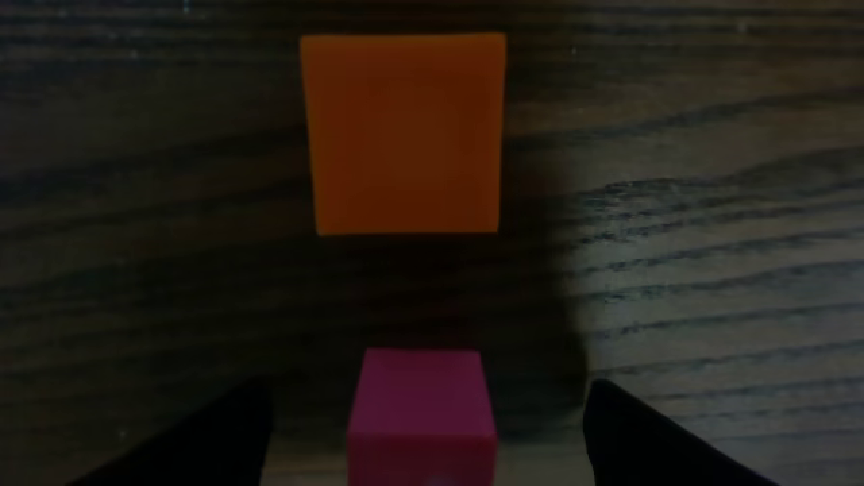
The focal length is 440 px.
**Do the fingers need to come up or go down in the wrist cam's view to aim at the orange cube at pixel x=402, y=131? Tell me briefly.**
Should be up.

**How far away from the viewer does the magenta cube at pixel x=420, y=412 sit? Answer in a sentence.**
That's 3.1 in.

